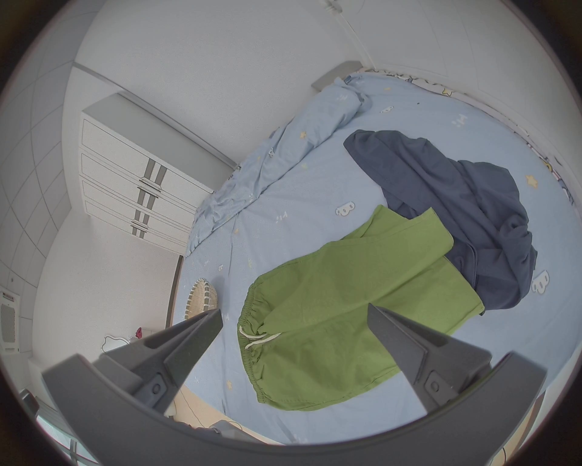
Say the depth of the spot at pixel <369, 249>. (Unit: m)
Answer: It's roughly 0.285 m from the lens.
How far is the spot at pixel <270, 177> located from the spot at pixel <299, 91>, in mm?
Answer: Around 1117 mm.
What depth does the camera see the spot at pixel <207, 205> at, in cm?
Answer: Depth: 112.0 cm.
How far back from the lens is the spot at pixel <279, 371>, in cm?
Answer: The spot at pixel <279, 371> sits about 28.0 cm away.
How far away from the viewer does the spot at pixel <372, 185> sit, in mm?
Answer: Approximately 353 mm.
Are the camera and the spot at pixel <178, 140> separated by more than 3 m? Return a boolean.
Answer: False
